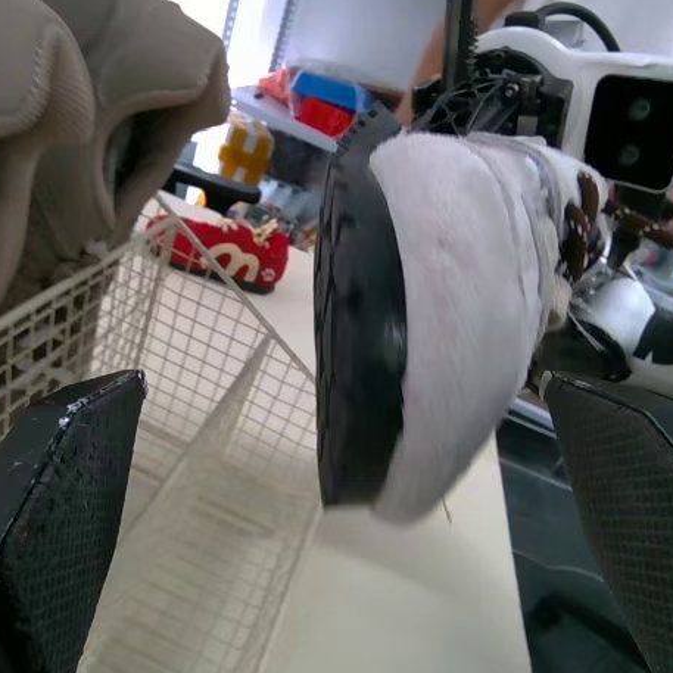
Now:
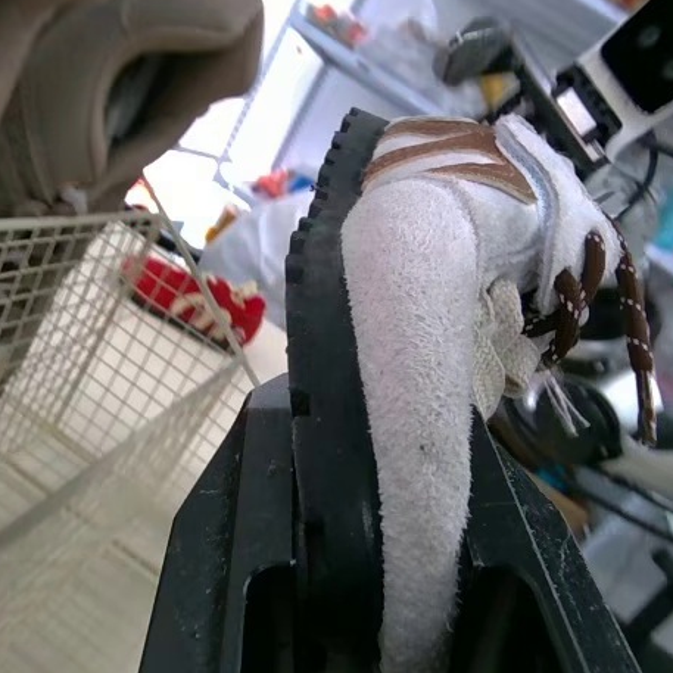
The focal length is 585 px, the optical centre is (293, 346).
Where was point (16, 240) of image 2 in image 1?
[60, 301]
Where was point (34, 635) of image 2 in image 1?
[151, 586]
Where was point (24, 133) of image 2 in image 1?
[42, 214]
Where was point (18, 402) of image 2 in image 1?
hidden
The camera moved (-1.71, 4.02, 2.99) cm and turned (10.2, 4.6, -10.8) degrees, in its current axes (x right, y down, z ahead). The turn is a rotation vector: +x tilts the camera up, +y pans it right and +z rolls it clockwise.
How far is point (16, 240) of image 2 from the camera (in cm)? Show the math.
Same point in image 1: (60, 301)
Lens distortion: small
With the camera's turn undone = (60, 301) rotated by (-10.2, -4.6, 10.8) degrees = (8, 356)
Parallax in y = 356 - 240 = 116 px
Pixels from centre = 356 - 346 = 10 px
Depth = (focal length * move down - pixels from centre * move ahead) / parallax = (585 * 4.02 - 10 * 2.99) / 116 = (2351.7 - 29.9) / 116 = 2321.8 / 116 = 20.0 cm
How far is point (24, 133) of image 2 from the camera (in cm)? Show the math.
Same point in image 1: (42, 214)
Lens distortion: small
With the camera's turn undone = (42, 214) rotated by (-10.2, -4.6, 10.8) degrees = (13, 268)
Parallax in y = 268 - 133 = 135 px
Pixels from centre = 268 - 346 = -78 px
Depth = (focal length * move down - pixels from centre * move ahead) / parallax = (585 * 4.02 - (-78) * 2.99) / 135 = (2351.7 - (-233.22)) / 135 = 2584.92 / 135 = 19.1 cm
